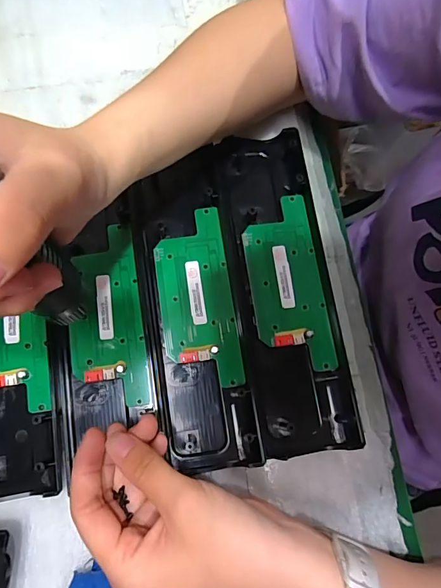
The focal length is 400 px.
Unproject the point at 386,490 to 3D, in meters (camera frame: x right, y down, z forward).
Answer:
(0.118, 0.140, 0.286)

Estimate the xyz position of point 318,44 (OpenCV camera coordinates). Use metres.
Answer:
(0.064, -0.165, 0.277)

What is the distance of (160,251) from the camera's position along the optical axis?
0.30 metres

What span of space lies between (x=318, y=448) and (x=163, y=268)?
0.17 metres

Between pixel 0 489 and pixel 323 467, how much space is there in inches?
8.92

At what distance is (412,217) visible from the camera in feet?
0.90

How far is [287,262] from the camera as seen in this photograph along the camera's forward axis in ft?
1.01

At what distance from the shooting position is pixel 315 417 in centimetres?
28.7

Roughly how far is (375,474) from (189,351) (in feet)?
0.53

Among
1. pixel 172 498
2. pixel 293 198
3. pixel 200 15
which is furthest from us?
pixel 200 15

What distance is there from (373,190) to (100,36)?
0.93 meters

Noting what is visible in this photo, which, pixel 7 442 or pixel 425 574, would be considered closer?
pixel 425 574

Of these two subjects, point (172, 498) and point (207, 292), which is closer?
point (172, 498)

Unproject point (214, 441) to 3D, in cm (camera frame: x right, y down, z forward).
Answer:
(-0.5, 10.5, 27.9)

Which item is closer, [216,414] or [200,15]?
[216,414]

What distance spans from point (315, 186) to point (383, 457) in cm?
21.8

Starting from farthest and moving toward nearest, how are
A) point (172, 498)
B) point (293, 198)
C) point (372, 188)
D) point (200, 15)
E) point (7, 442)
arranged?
point (372, 188) > point (200, 15) > point (293, 198) > point (7, 442) > point (172, 498)

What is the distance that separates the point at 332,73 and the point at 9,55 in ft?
0.91

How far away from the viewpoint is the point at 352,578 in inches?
7.91

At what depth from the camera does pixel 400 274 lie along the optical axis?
0.29 meters

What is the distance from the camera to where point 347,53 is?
26.8 centimetres

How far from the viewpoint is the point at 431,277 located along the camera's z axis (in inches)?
10.43

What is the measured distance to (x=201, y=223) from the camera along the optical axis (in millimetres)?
312
